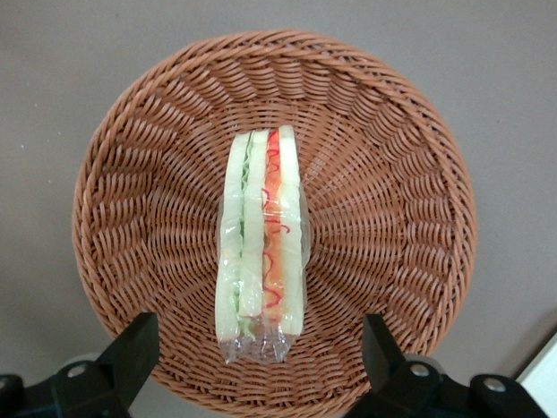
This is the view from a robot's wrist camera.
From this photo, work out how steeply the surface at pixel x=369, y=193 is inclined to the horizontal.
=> about 10°
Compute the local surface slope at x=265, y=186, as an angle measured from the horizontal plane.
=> about 42°
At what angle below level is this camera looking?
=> about 79°
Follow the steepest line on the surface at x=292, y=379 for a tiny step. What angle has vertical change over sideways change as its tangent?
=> about 56°
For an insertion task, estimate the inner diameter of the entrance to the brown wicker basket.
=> about 27.0 cm
